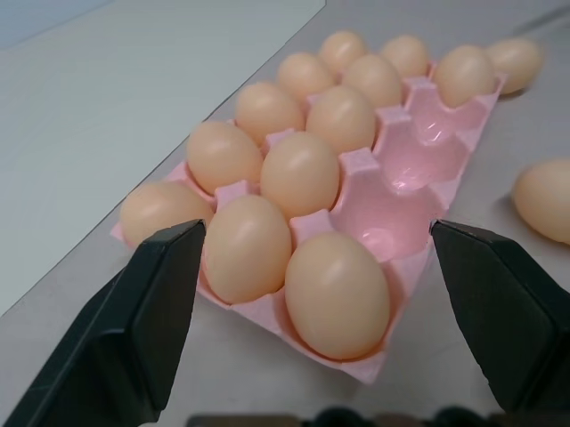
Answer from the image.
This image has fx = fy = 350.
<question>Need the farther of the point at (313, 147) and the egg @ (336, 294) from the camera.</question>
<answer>The point at (313, 147)</answer>
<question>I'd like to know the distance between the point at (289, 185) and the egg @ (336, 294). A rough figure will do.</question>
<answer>6 cm</answer>
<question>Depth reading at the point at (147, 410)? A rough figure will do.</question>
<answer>7 cm</answer>
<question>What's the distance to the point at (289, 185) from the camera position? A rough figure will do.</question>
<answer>16 cm</answer>
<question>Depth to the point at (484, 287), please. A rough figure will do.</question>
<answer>8 cm</answer>
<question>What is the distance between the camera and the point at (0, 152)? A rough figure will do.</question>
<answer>30 cm</answer>
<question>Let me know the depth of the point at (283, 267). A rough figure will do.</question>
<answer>14 cm</answer>
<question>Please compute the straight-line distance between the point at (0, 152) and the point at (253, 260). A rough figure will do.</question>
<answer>29 cm</answer>
